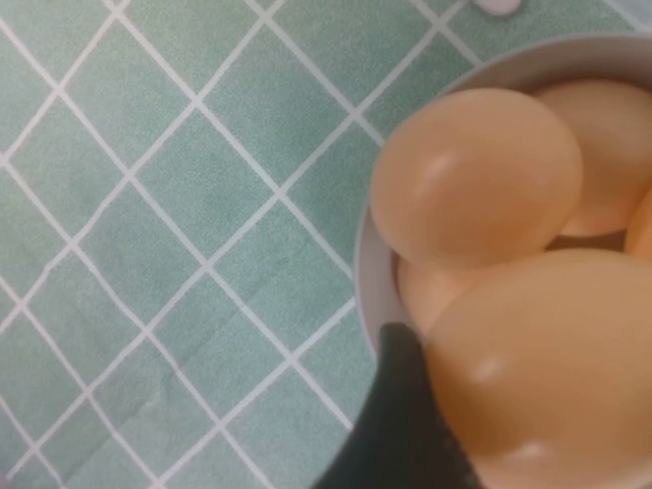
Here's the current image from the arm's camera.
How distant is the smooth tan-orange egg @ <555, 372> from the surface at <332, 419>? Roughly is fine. The actual distance between the surface at <332, 419> and the smooth tan-orange egg @ <555, 372> is close to 14 centimeters.
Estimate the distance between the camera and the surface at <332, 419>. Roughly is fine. In camera coordinates, the surface at <332, 419> has a depth of 23 centimeters.
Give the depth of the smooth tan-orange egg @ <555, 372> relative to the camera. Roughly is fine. The distance between the lens and the smooth tan-orange egg @ <555, 372> is 9 centimeters.
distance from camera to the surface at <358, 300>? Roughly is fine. The distance between the lens and the surface at <358, 300> is 18 centimeters.
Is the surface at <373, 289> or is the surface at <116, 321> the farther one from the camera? Ranking the surface at <373, 289> and the surface at <116, 321> by depth, the farther comes out as the surface at <116, 321>.
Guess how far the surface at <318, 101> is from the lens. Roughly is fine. The z-distance from the camera to the surface at <318, 101> is 22 centimeters.
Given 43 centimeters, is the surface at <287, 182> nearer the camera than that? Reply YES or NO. YES.
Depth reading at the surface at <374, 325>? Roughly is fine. The surface at <374, 325> lies at roughly 18 centimeters from the camera.
